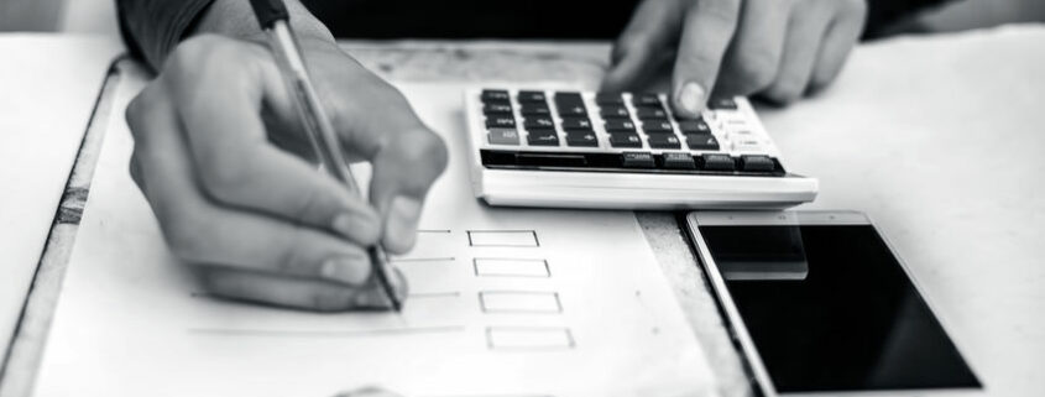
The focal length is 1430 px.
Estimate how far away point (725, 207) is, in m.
0.488
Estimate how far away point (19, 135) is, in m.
0.504
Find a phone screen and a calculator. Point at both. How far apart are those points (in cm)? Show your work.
Phone screen: at (832, 309), depth ≈ 43.7 cm
Calculator: at (623, 152), depth ≈ 49.3 cm
Gap in the image plane ≈ 7.8 cm
Depth gap = 49.3 - 43.7 = 5.6 cm
Distance = sqrt(gap in the image plane^2 + depth gap^2) = sqrt(7.8^2 + 5.6^2) = 9.6 cm
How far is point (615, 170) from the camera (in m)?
0.486
